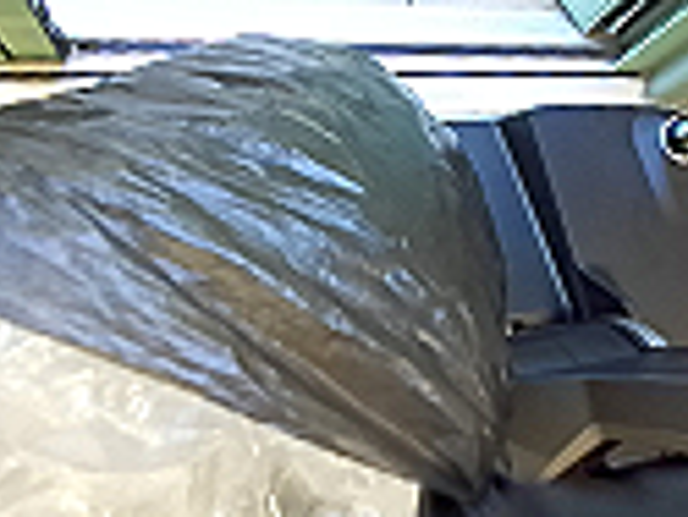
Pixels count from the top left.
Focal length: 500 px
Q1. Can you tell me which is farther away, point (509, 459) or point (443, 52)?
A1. point (443, 52)

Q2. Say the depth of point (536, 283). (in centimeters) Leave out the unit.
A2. 52.1

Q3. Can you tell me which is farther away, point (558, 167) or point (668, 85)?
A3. point (668, 85)

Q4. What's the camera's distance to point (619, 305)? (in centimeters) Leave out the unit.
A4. 49.4

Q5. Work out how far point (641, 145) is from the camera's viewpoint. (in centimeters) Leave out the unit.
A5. 56.8

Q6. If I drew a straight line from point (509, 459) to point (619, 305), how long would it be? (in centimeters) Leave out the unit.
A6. 24.5

